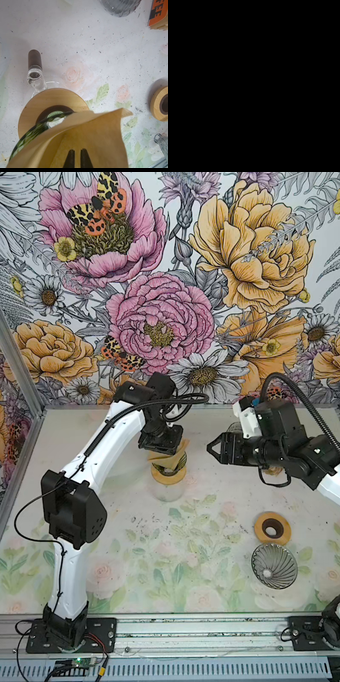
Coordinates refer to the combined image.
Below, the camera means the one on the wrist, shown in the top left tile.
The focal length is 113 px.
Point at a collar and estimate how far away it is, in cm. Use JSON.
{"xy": [43, 101], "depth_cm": 14.5}
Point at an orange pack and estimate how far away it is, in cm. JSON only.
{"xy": [165, 7], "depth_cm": 25.7}
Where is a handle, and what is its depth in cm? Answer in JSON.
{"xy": [33, 58], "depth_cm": 18.2}
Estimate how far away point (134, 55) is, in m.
0.30
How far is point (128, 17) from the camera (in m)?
0.28
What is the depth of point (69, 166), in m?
0.07
